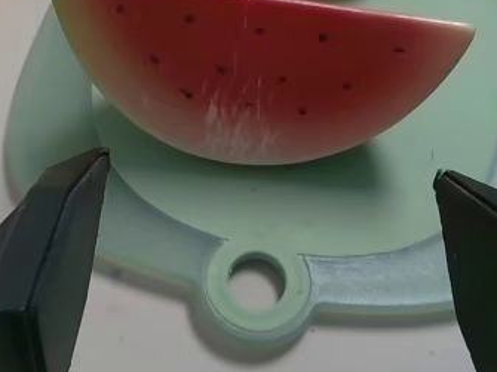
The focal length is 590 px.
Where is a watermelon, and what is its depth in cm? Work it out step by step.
Location: (235, 76)
Opposite edges: (75, 52), (418, 104)
Size in the image = sqrt((418 - 75)^2 + (104 - 52)^2) = 347 px
Real size ≈ 10.5 cm
Distance = focal length * real size / size in the image = 590 * 10.5 / 347 = 17.9 cm
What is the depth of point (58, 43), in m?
0.24
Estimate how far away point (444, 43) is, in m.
0.17
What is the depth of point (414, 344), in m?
0.18
